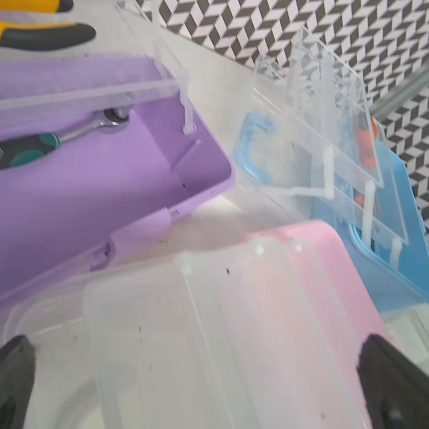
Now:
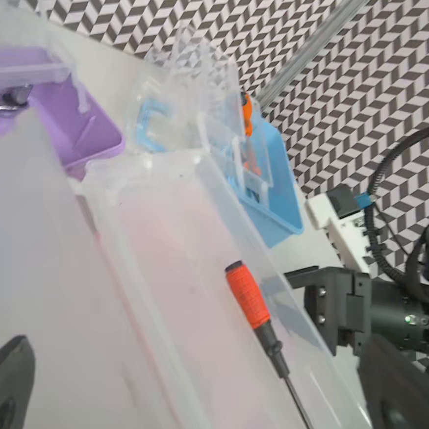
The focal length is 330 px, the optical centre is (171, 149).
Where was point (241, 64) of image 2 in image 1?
[356, 75]
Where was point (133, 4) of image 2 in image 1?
[242, 4]
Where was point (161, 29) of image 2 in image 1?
[269, 32]
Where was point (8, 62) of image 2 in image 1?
[119, 79]
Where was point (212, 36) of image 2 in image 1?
[327, 41]
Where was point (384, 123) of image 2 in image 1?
out of view
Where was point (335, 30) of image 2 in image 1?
out of view
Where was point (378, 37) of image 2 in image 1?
out of view
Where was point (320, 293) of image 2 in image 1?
out of view
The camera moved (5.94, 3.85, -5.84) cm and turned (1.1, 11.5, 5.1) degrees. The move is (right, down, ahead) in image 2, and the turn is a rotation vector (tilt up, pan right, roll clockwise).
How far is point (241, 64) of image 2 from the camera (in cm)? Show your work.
Match in image 1: (356, 75)
Lens distortion: small, but non-square pixels can throw off triangulation
Depth ≈ 88.5 cm
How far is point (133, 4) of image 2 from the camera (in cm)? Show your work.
Match in image 1: (242, 4)
Lens distortion: small, but non-square pixels can throw off triangulation
Depth ≈ 64.5 cm
